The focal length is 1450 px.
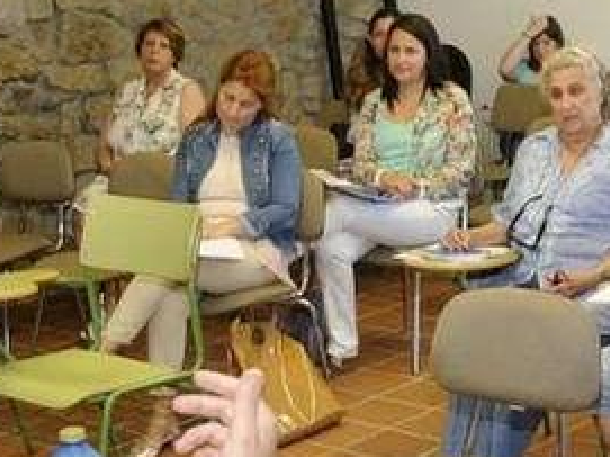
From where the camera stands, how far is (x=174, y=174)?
17.5ft

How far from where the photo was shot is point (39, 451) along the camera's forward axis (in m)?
4.60

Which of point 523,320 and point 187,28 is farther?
point 187,28

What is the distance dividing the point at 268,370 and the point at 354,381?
2.37ft

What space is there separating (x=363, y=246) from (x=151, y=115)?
1222 mm

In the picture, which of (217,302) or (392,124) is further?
(392,124)

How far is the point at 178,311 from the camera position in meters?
4.77

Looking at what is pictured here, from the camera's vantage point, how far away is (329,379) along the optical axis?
5.33 m

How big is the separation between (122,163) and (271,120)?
2.84 ft

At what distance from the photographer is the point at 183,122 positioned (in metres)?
6.19

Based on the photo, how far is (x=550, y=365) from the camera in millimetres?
2918

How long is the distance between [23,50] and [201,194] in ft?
5.77

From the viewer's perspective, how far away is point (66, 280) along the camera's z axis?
479 centimetres

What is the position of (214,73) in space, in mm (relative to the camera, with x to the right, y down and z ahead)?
(-450, -785, 7441)

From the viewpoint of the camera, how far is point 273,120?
5.17m

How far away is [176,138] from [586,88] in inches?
102

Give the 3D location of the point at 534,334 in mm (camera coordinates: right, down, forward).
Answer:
(472, 217, 2947)

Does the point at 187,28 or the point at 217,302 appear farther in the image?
the point at 187,28

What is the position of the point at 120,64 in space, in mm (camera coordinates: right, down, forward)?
(-858, -768, 6923)

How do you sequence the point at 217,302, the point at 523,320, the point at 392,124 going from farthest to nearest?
the point at 392,124
the point at 217,302
the point at 523,320

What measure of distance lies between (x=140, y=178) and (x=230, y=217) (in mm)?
769

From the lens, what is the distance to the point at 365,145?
18.4 ft

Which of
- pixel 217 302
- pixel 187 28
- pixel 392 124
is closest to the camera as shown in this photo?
pixel 217 302
